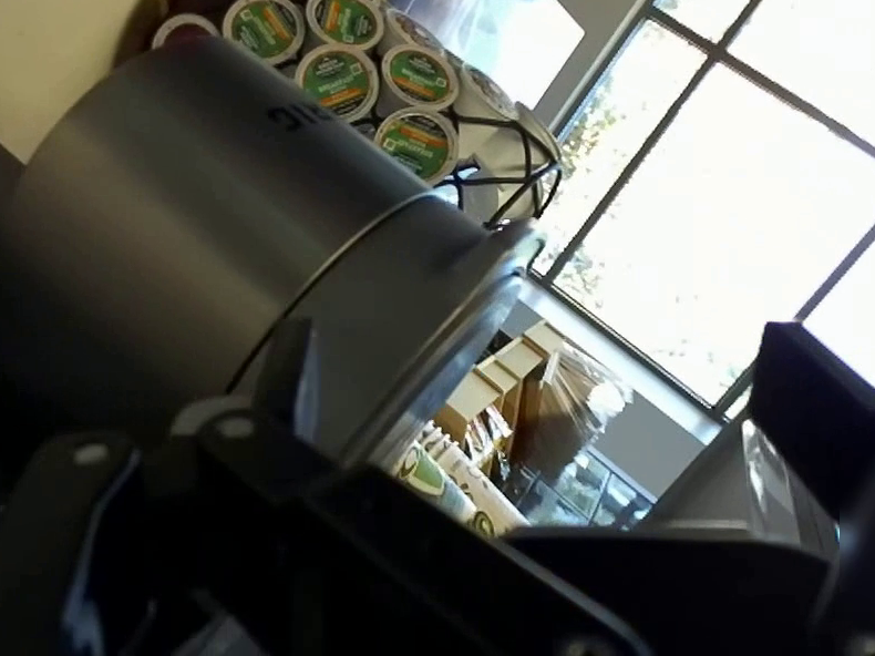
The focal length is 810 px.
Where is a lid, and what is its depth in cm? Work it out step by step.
Pixel: (337, 78)
Edge pixels: (312, 51), (371, 106)
Apparent span = sqrt((371 - 312)**2 + (106 - 51)**2) = 81 px
Actual span ~ 4.8 cm
Distance from the camera = focal length * actual span / apparent span = 810 * 4.8 / 81 = 48.0 cm
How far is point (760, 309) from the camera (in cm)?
320.0
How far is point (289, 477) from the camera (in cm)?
10.1
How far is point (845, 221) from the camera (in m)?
3.045
